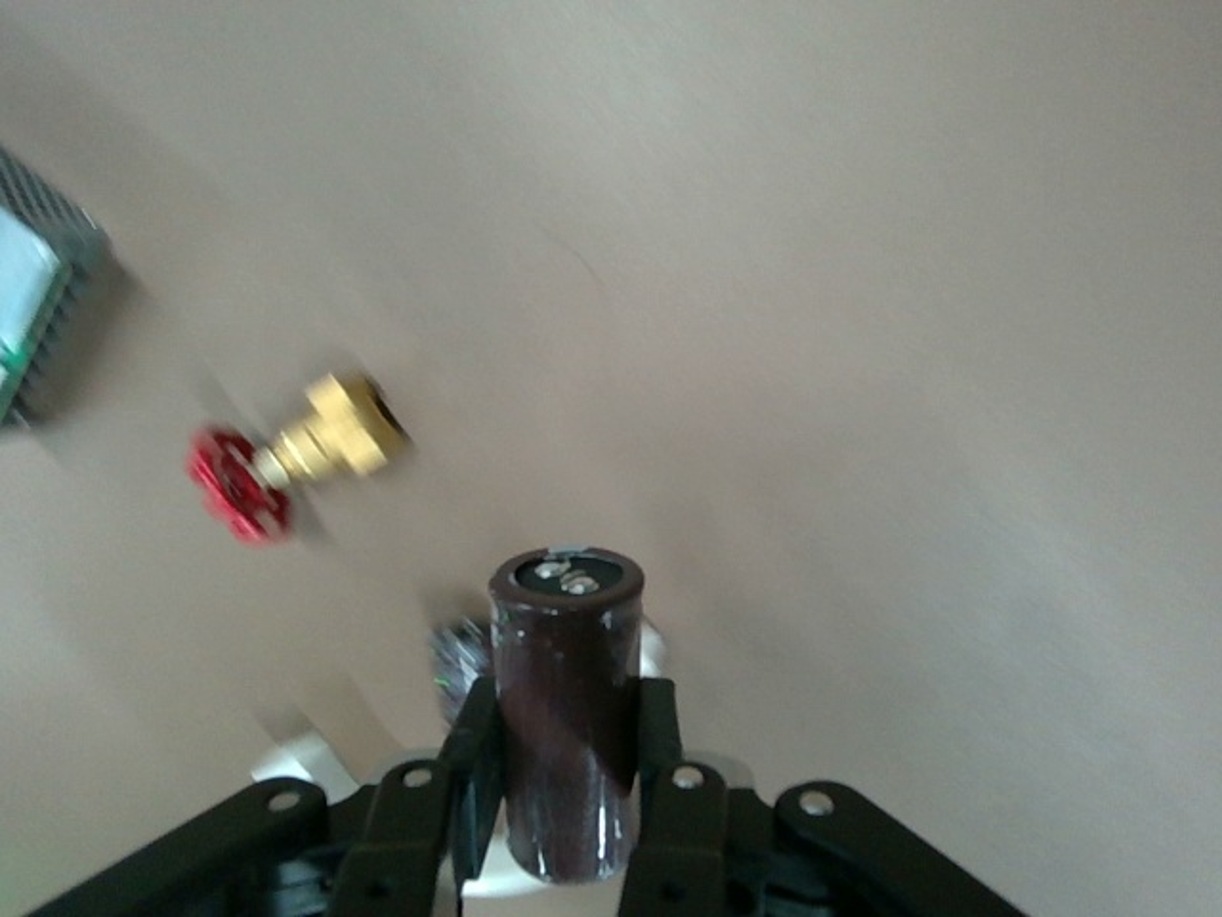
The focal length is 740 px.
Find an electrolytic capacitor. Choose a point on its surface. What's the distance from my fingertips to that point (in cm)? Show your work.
Where the fingertips would meet: pixel (570, 746), depth ~ 16.4 cm
Electrolytic capacitor: pixel (566, 736), depth ~ 14.0 cm
Ahead = object depth - fingertip depth = 14.0 - 16.4 = -2.4 cm
Right of the fingertips ~ 0.1 cm
Down from the fingertips ~ -1.1 cm
Total distance = sqrt(ahead**2 + right**2 + down**2) = sqrt((-2.4)**2 + 0.1**2 + (-1.1)**2) = 2.6 cm
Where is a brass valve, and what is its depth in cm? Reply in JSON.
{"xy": [306, 455], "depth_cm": 29.1}
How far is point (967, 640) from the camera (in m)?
0.298
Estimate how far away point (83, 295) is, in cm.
30.8
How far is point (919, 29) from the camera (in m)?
0.245
